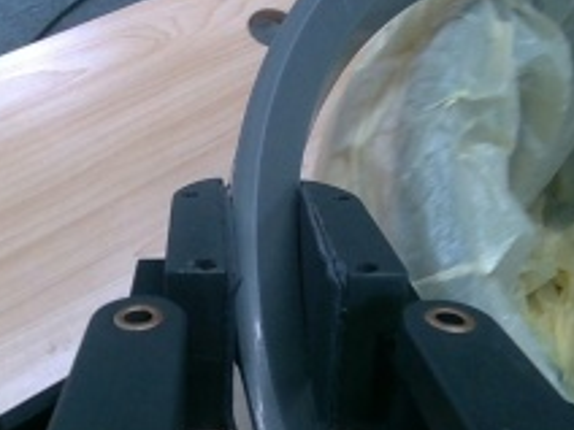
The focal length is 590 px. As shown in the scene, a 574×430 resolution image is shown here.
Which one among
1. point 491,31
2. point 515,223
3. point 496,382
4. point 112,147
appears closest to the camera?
point 496,382

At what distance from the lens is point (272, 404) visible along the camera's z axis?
0.09 meters

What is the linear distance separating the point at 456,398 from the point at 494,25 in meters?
0.14

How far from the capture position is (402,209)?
14.5 cm

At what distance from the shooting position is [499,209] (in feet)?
0.47

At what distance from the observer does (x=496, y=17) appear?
17.2 cm

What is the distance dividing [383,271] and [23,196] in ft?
1.26

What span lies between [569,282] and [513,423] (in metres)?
0.29

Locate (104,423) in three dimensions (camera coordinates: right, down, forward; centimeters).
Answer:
(-1.9, 2.1, 5.7)

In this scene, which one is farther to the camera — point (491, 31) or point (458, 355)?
point (491, 31)

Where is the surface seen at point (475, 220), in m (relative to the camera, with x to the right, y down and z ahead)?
(0.042, 0.001, 0.138)

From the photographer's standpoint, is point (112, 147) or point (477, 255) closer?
point (477, 255)

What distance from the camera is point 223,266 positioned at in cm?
8.4

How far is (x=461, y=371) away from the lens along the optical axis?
67 mm

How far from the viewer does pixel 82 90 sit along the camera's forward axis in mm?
466

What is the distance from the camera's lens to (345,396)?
85 millimetres

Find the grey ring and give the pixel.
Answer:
(269, 182)
